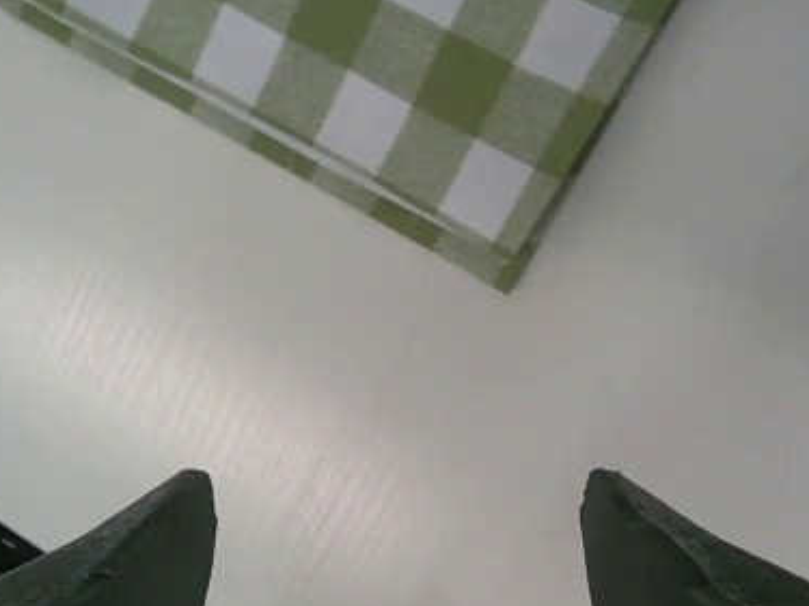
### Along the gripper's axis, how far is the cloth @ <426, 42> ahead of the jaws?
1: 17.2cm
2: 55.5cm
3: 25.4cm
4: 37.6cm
1: 17.2cm

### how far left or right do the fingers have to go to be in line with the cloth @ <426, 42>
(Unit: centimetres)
0.9cm right

